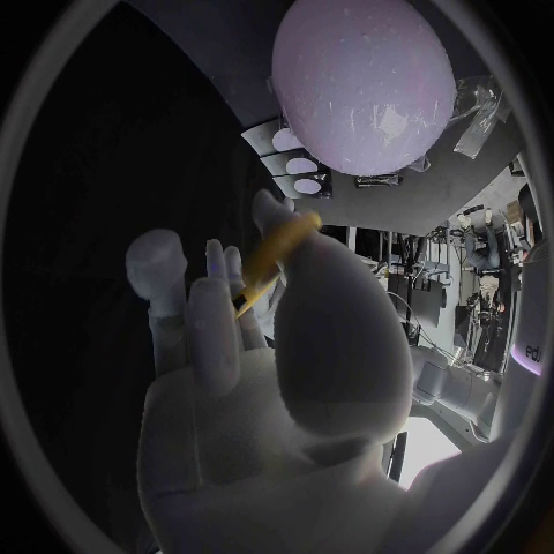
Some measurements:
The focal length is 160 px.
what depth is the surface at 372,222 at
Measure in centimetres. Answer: 56.9 cm
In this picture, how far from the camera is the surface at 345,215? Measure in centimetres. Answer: 58.7 cm
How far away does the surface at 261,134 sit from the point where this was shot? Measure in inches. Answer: 11.0 in
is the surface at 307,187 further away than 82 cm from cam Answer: no
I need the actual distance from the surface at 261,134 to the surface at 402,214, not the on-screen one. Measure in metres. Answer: 0.523 m
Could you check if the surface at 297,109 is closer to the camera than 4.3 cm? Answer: no
